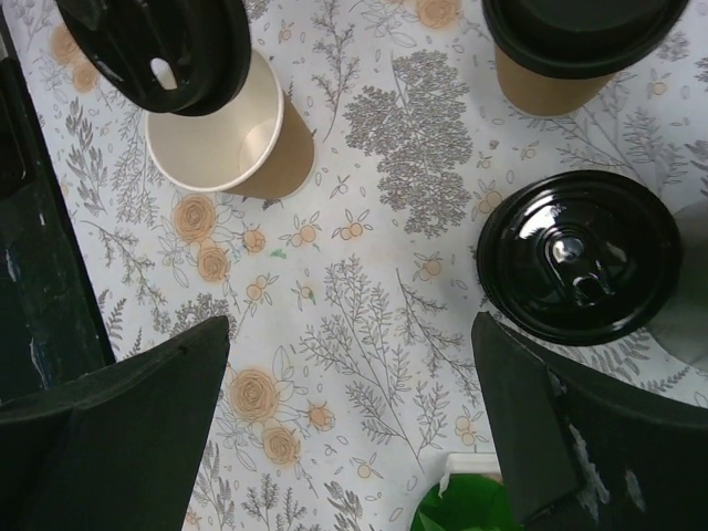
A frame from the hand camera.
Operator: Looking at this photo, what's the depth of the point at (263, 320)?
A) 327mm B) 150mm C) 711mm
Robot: A) 327mm
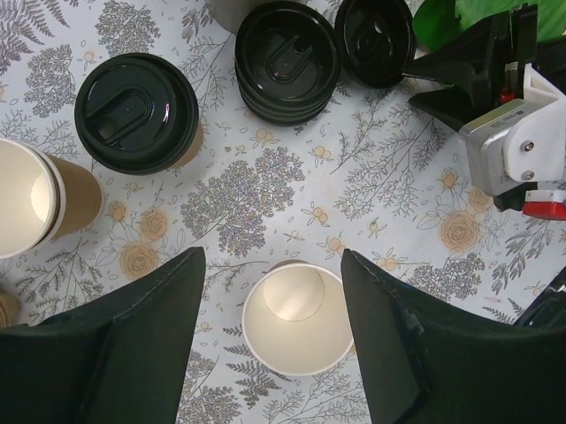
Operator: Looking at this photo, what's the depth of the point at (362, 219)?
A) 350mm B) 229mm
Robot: A) 350mm
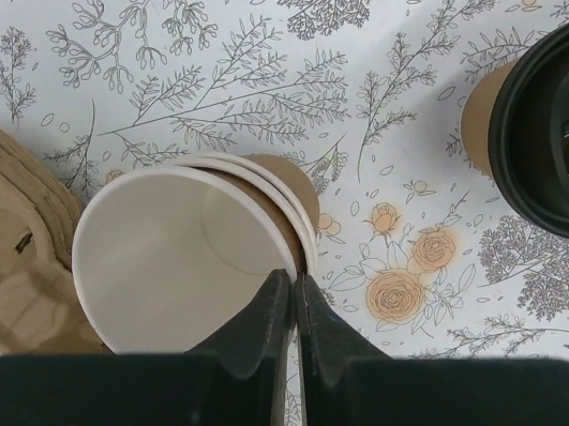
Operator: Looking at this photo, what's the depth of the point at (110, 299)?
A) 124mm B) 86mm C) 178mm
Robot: C) 178mm
